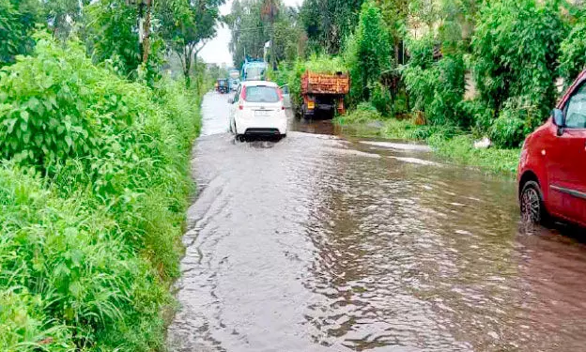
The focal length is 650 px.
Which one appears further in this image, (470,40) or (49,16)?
(49,16)

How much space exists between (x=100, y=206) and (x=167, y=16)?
14832 millimetres

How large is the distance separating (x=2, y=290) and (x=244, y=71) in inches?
1705

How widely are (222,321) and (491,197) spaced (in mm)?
6574

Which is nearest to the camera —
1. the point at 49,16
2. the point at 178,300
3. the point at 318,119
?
the point at 178,300

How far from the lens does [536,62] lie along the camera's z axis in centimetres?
1428

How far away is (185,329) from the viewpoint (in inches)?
207

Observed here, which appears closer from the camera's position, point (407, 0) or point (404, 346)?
point (404, 346)

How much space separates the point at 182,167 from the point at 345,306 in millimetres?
6708

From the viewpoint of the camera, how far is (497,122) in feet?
51.1

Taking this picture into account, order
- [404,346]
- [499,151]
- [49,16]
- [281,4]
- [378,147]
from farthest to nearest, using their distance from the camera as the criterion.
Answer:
[281,4] > [49,16] > [378,147] > [499,151] > [404,346]

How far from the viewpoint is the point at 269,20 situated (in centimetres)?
7426

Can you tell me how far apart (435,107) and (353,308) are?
1457 centimetres

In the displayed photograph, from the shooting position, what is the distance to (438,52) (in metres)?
20.5

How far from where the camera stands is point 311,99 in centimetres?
2962

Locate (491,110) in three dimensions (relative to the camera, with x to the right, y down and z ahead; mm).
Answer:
(5126, -1697, 16827)

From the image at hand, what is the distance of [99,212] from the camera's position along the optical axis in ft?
18.4

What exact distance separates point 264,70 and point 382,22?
727 inches

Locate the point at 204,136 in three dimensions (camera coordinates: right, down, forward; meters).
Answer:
(-2.96, -1.32, 21.68)

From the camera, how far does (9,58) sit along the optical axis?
113 feet

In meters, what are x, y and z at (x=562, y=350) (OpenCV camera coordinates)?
(1.94, 1.26, 4.71)

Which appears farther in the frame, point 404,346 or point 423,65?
point 423,65

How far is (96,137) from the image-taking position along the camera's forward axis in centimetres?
681
